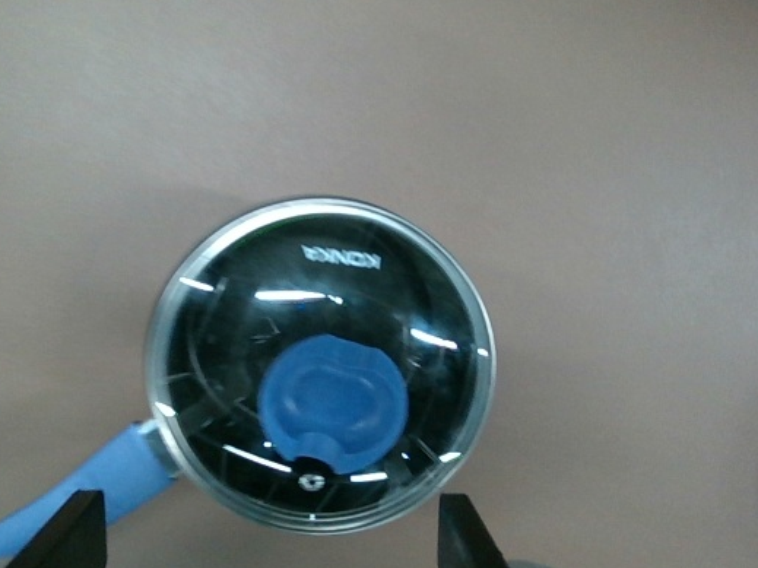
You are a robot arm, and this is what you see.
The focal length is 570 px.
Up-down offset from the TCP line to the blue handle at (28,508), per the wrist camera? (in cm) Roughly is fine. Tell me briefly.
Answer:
Target offset 6 cm down.
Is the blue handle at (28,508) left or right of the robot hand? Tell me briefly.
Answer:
Left, no doubt.
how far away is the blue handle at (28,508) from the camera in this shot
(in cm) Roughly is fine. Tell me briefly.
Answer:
I'd estimate 28 cm.
